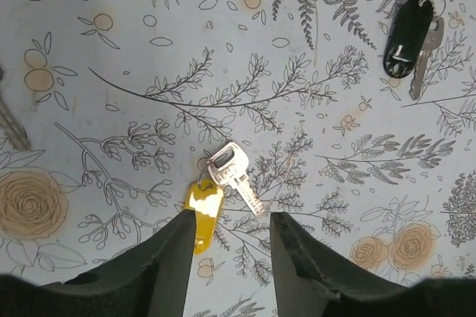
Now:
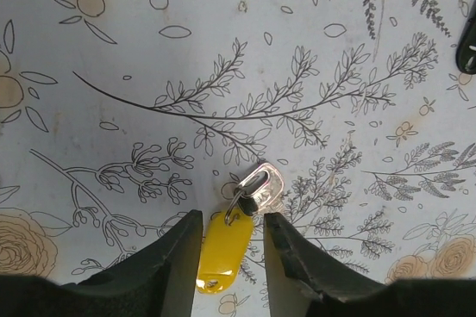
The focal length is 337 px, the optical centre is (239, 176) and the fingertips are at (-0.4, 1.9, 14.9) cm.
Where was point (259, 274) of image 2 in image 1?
[232, 241]
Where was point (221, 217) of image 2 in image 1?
[196, 185]
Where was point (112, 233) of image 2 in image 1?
[111, 194]
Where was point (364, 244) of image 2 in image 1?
[324, 222]
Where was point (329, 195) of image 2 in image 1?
[288, 174]
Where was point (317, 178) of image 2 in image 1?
[276, 159]
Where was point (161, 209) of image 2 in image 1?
[150, 176]
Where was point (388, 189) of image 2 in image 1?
[340, 172]
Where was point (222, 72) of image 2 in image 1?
[196, 71]
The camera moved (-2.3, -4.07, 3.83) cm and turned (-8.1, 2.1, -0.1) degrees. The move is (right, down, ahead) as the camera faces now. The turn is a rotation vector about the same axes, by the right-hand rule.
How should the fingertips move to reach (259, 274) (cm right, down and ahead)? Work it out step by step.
Match in image 1: (232, 241)
Lens distortion: small
With the camera's turn undone = (232, 241) rotated by (8.1, -2.1, 0.1) degrees = (220, 193)
Parallax in y = 193 - 274 = -81 px
Pixels from centre = 193 - 176 = 17 px
Depth = (focal length · move down - pixels from centre · move ahead) / parallax = (337 · (-4.07) - 17 · 3.83) / (-81) = (-1371.59 - 65.11) / (-81) = -1436.7 / (-81) = 17.7 cm
Right of the camera = (x - centre x) · depth / focal length = (259 - 239) · 17.7 / 337 = 1.1 cm
Down from the camera = (y - centre y) · depth / focal length = (274 - 176) · 17.7 / 337 = 5.1 cm
Offset = (right, down, depth) - fingertips = (1.1, 5.1, 17.7) - (-0.4, 1.9, 14.9) = (1.5, 3.2, 2.8) cm
If I closed now, would that point be between the fingertips? no
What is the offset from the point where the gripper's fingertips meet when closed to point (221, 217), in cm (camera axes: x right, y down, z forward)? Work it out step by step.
Match in image 1: (196, 185)
Lens distortion: small
With the camera's turn undone = (196, 185) rotated by (8.1, -2.1, 0.1) degrees = (183, 137)
Parallax in y = 137 - 217 = -80 px
Pixels from centre = 137 - 176 = -39 px
Depth = (focal length · move down - pixels from centre · move ahead) / parallax = (337 · (-4.07) - (-39) · 3.83) / (-80) = (-1371.59 - (-149.37)) / (-80) = -1222.22 / (-80) = 15.3 cm
Right of the camera = (x - centre x) · depth / focal length = (221 - 239) · 15.3 / 337 = -0.8 cm
Down from the camera = (y - centre y) · depth / focal length = (217 - 176) · 15.3 / 337 = 1.9 cm
Offset = (right, down, depth) - fingertips = (-0.8, 1.9, 15.3) - (-0.4, 1.9, 14.9) = (-0.4, 0.0, 0.4) cm
If I closed now, would that point be between the fingertips? yes
